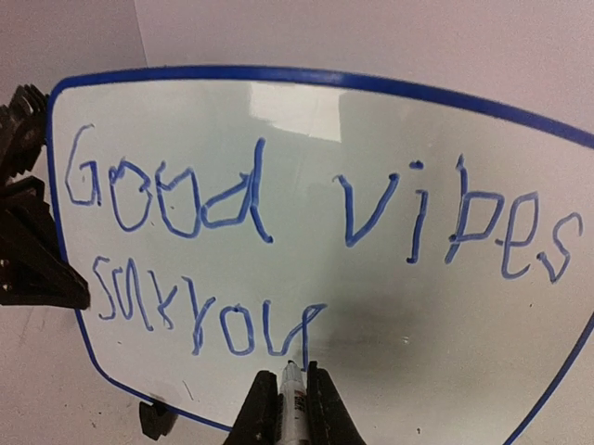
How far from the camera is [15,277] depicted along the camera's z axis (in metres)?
0.15

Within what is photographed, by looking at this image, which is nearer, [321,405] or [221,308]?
[321,405]

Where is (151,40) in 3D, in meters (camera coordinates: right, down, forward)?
(-0.328, -0.430, 0.624)

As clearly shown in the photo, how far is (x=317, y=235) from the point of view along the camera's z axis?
0.385ft

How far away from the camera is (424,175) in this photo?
0.335 ft

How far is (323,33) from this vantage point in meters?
0.45

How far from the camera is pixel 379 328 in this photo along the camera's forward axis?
124 millimetres

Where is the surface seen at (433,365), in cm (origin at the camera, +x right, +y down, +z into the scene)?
(6.4, 6.4, 12.2)

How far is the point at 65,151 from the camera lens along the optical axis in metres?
0.13

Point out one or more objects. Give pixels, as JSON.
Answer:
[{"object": "marker", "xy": [292, 376]}]

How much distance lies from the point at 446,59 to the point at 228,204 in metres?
0.43

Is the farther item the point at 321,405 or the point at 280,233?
the point at 280,233

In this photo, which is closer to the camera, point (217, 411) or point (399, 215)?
point (399, 215)

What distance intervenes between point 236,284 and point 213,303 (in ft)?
0.06

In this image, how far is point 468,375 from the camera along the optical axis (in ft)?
0.39

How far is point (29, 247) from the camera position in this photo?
0.471 feet

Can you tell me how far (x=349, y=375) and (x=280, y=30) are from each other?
529mm

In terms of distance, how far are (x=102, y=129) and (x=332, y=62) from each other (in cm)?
44.7
